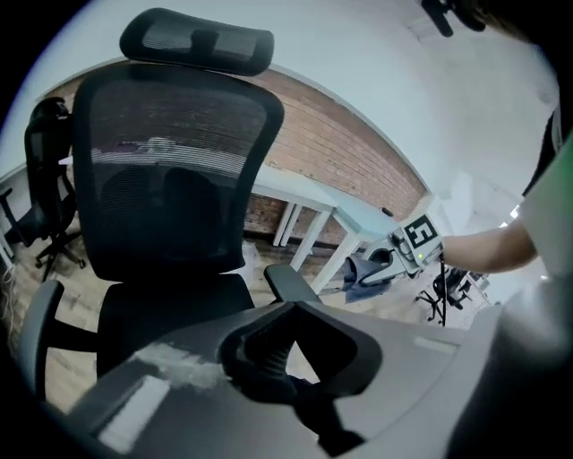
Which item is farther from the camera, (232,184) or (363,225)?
(363,225)

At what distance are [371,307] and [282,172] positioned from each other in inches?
58.39

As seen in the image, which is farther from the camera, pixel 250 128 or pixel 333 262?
pixel 333 262

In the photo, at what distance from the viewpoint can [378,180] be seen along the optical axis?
1293 mm

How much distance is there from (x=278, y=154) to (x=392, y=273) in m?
1.05

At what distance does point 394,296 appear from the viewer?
1417mm

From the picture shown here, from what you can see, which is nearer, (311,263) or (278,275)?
(278,275)

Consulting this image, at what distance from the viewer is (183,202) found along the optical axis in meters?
0.25

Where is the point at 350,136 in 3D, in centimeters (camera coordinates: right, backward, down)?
(52.1, -95.7, -87.4)

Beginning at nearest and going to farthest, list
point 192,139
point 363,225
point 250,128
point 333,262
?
point 192,139 → point 250,128 → point 363,225 → point 333,262

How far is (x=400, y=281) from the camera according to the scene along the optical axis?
1774 mm

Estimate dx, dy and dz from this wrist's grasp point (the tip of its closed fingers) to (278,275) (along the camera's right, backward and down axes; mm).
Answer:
(-36, -196, 38)

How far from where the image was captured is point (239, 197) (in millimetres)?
319

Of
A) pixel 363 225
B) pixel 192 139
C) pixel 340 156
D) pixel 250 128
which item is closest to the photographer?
pixel 192 139

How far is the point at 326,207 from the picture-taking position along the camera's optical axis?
65.1cm

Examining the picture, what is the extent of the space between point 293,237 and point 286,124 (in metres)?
1.05

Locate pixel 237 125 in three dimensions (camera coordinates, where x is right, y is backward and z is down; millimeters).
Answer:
(-119, -238, -250)

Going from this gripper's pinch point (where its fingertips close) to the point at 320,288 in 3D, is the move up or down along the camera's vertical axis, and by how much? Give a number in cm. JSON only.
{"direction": "down", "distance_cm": 25.7}

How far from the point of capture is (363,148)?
40.96 inches

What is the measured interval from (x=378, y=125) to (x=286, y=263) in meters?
1.54

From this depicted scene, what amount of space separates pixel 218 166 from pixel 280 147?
33.16 inches

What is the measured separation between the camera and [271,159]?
3.128ft

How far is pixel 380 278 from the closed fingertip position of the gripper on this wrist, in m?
0.23

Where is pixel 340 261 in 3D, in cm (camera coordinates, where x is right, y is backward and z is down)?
(24.9, -64.2, 12.4)

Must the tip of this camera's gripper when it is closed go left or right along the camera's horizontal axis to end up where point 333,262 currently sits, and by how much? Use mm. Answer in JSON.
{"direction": "right", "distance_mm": 212}

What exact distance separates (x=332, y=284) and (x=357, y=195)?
3.232ft

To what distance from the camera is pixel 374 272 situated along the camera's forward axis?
0.858 feet
